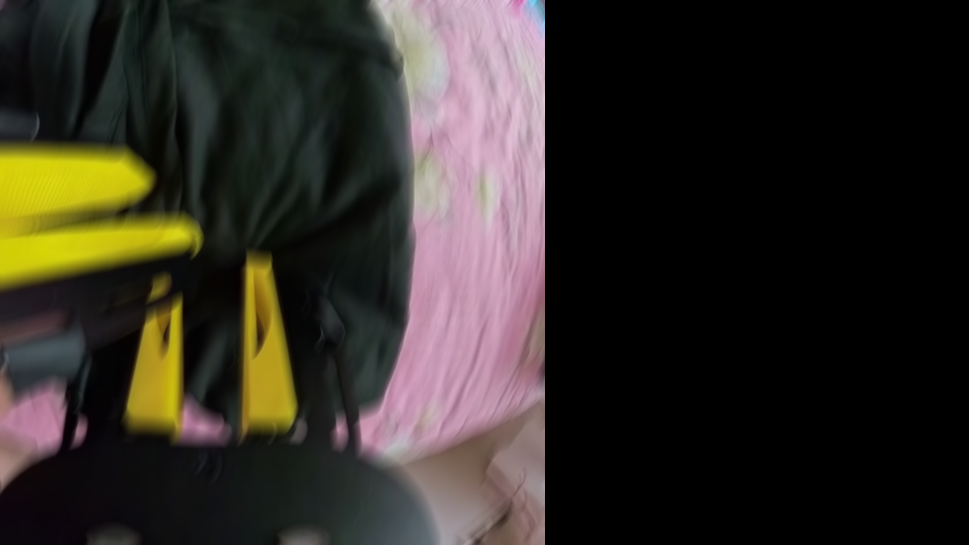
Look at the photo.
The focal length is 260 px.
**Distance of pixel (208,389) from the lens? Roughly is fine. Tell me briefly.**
That's 7 inches.

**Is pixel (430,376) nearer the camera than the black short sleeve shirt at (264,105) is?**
no

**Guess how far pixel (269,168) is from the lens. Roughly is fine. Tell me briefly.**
Close to 7 inches.

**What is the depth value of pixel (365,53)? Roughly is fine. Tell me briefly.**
Depth: 7 inches.

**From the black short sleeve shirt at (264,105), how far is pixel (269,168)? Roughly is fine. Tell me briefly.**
My estimate is 2 inches.

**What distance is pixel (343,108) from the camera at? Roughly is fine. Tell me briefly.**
Pixel (343,108) sits about 7 inches away.

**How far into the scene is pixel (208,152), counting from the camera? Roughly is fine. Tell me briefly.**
That's 6 inches.

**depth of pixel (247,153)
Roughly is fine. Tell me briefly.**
The camera is 6 inches from pixel (247,153).

